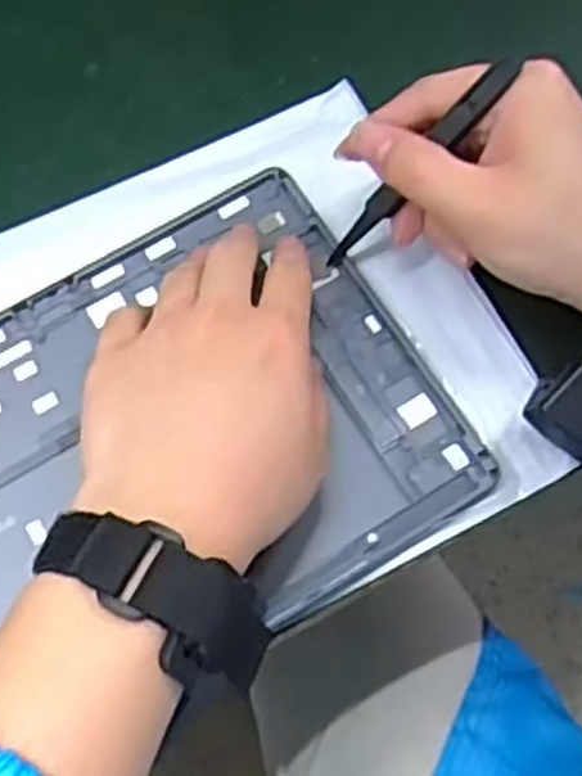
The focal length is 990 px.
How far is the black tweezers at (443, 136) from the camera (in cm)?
38.4
